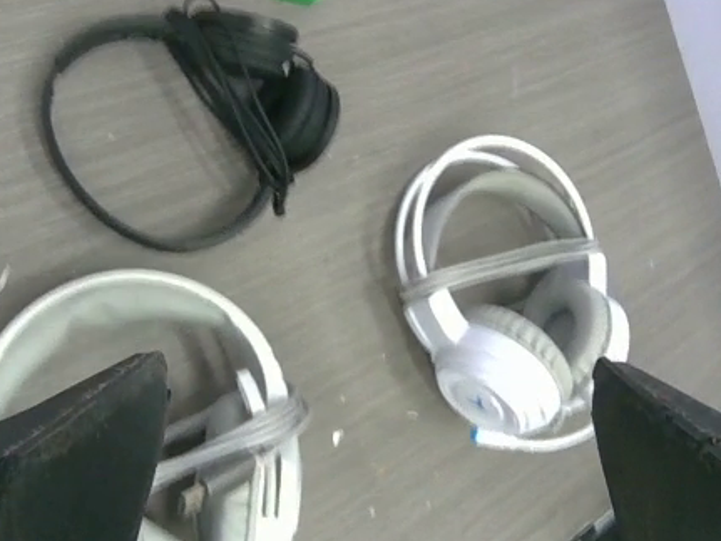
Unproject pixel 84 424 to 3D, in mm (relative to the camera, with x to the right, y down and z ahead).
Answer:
(-41, 23, 108)

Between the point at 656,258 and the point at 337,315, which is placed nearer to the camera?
the point at 337,315

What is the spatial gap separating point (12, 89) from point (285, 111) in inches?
6.33

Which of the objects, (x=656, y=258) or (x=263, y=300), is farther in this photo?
(x=656, y=258)

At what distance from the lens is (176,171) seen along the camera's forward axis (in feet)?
1.574

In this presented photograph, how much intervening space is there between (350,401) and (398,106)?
0.230 metres

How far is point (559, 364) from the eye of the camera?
49.8cm

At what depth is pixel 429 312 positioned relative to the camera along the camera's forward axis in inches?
20.09

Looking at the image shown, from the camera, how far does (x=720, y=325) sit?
745mm

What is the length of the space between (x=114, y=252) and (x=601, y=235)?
0.433m

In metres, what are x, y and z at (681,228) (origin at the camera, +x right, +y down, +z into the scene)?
(0.329, -0.043, 0.725)

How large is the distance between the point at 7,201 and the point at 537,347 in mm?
347

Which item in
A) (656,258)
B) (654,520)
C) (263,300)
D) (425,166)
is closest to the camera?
(654,520)

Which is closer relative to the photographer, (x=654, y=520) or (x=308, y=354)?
(x=654, y=520)

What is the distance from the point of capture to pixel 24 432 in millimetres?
98

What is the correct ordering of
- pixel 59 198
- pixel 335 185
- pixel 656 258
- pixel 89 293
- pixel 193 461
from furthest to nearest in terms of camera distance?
pixel 656 258, pixel 335 185, pixel 59 198, pixel 89 293, pixel 193 461

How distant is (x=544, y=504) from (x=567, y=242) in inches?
9.00

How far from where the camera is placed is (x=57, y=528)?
100mm

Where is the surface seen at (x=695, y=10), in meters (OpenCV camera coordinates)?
(0.351, -0.272, 0.742)

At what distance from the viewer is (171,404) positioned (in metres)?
0.467

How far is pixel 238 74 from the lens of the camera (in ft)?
1.493

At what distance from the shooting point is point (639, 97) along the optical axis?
0.709 metres

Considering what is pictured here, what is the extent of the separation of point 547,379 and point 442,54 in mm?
278
